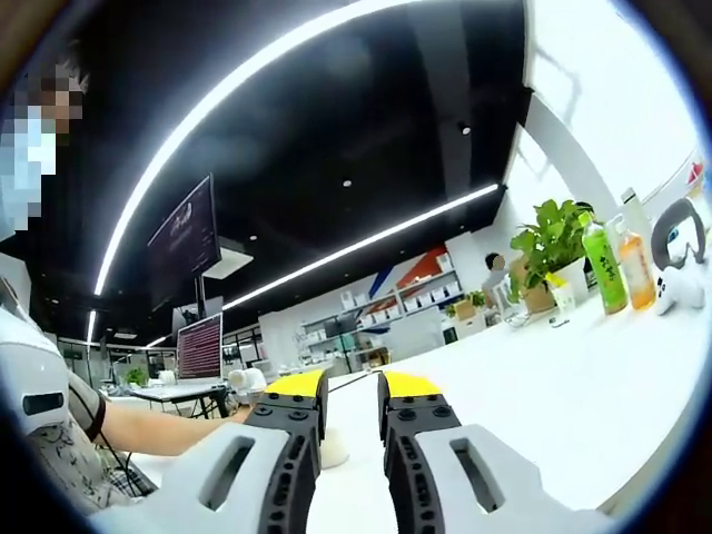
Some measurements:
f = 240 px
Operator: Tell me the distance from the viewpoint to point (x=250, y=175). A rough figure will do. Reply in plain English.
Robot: Its depth is about 2.2 meters.
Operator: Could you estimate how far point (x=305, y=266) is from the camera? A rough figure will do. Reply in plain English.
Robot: Depth: 4.3 meters.
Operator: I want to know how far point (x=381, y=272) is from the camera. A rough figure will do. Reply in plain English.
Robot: Close to 5.7 meters.
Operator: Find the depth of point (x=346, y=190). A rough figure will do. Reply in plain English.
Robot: That's 2.9 meters.
